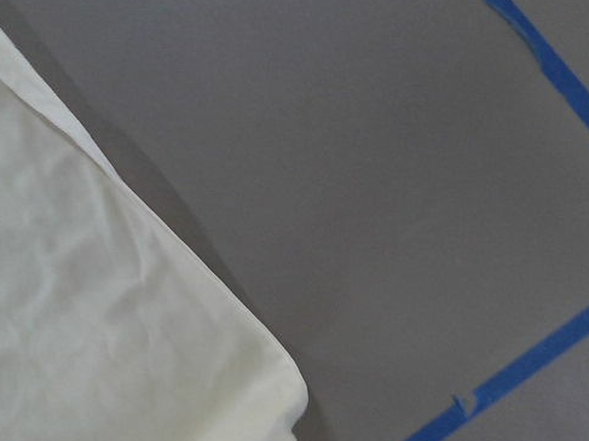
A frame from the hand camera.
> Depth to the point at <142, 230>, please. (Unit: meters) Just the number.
0.277
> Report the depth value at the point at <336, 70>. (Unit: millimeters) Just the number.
270
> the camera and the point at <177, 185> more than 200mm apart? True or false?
true
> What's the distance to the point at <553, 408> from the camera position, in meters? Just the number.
0.260
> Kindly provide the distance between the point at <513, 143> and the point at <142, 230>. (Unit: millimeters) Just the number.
182
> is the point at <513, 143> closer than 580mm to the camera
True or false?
true
